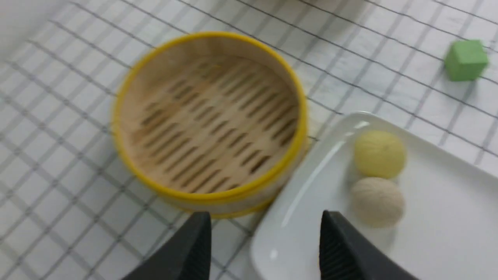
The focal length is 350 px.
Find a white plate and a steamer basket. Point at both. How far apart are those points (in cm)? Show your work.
White plate: pixel (447, 240), depth ≈ 35.6 cm
Steamer basket: pixel (233, 206), depth ≈ 36.9 cm
Offset across the image ≈ 21.9 cm
Depth offset = 36.9 − 35.6 = 1.3 cm
Total distance = √(offset across the image² + depth offset²) = √(21.9² + 1.3²) = 21.9 cm
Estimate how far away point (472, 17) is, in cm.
49.5
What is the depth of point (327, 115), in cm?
44.7
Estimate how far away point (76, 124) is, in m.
0.485
